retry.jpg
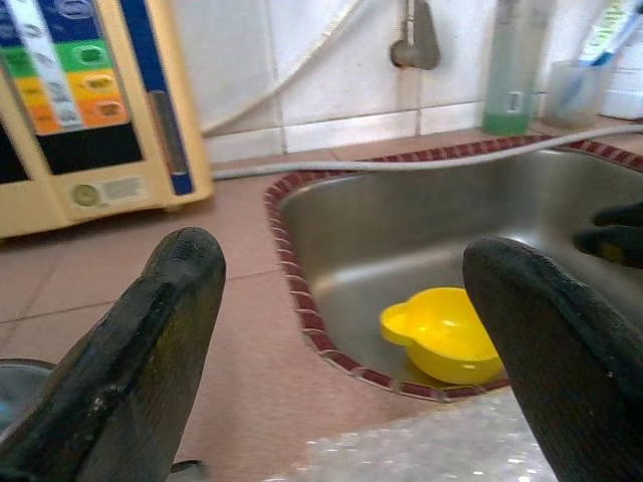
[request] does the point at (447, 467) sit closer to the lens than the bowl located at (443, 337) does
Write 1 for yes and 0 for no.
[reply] 1
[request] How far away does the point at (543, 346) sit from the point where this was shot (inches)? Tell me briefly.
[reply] Around 2.9in.
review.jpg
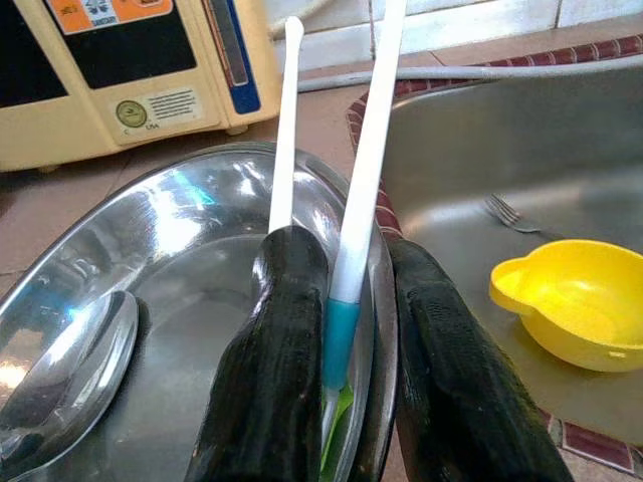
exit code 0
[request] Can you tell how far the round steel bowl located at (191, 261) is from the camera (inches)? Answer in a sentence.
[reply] That's 7.0in.
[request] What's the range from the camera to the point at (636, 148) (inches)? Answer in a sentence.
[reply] Its depth is about 16.0in.
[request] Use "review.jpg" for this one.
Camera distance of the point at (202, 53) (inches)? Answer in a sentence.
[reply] It's roughly 9.7in from the lens.
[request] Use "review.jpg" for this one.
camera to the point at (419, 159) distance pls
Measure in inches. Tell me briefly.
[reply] 14.9in from the camera.
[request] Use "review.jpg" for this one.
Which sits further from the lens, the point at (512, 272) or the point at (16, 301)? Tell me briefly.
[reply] The point at (512, 272), I'd say.
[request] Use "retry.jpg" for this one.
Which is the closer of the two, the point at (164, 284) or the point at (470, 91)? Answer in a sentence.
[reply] The point at (164, 284) is nearer the lens.
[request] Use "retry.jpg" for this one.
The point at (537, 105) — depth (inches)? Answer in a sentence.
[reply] I'd say 22.5in.
